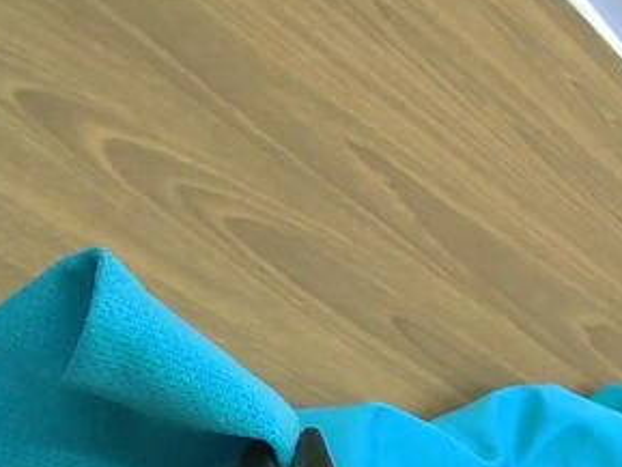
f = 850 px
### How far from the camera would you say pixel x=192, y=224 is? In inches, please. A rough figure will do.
It's 13in away.

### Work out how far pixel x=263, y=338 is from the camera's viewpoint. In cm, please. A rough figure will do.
Estimated at 34cm.

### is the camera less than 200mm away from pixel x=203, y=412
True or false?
true

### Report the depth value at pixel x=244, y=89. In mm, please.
It's 382mm away.

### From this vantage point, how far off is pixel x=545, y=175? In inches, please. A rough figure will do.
Its depth is about 20in.

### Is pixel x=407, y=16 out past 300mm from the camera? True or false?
true

